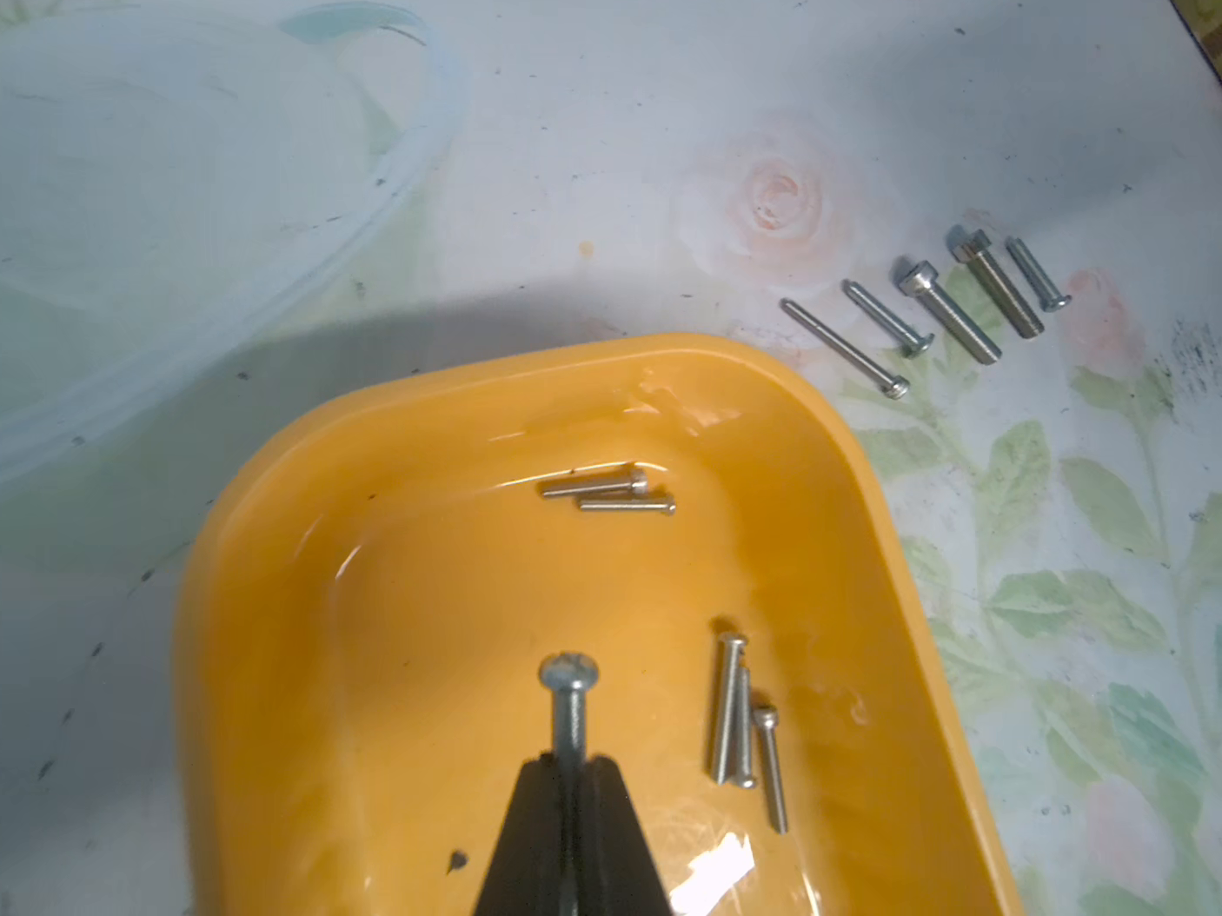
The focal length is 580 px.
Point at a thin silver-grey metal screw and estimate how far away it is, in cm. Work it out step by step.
Location: (890, 382)
Endpoints: (779, 305), (904, 393)
Size in pixels = sqrt((904 - 779)^2 + (393 - 305)^2) = 153 px
Real size: about 5.8 cm
Depth = focal length * real size / size in pixels = 580 * 5.8 / 153 = 22.0 cm
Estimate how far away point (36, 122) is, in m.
0.198
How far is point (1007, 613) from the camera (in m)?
0.217
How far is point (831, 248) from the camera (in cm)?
24.1
